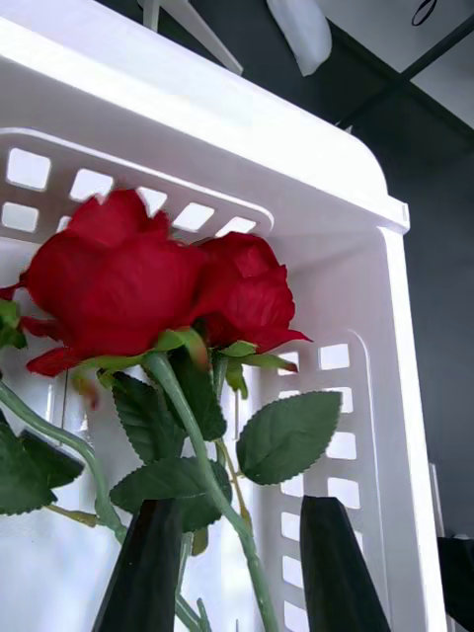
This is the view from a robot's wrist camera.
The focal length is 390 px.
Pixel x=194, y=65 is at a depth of 31.0 cm.
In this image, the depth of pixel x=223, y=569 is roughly 22.4 cm.
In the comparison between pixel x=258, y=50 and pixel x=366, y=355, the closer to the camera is pixel x=366, y=355.
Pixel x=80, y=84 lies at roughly 12.7 cm from the camera.
